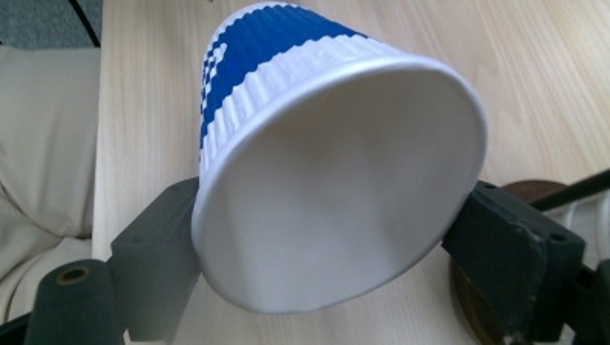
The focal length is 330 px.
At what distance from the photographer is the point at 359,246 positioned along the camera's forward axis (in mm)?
101

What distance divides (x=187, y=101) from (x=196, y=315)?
0.401 feet

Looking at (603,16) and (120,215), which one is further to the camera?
(603,16)

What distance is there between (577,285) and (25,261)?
33.5 centimetres

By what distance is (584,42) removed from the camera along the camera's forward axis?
245 mm

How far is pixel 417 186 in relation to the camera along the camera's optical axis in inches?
3.66

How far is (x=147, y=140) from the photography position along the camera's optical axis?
0.192 meters

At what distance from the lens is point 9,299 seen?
8.93 inches

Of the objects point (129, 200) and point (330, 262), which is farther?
point (129, 200)

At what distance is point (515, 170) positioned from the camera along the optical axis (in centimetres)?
20.3

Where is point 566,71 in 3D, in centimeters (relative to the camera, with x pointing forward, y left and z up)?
(23.4, -18.1, 7.0)

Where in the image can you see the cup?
[333,169]

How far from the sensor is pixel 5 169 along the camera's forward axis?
0.839 feet

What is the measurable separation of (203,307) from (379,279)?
4.07 inches

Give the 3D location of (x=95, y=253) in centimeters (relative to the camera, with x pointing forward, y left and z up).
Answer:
(16.7, 10.8, -4.2)

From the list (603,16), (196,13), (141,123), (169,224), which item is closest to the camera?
(169,224)

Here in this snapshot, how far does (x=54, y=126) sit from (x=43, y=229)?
0.293 feet

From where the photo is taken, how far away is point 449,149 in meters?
0.083
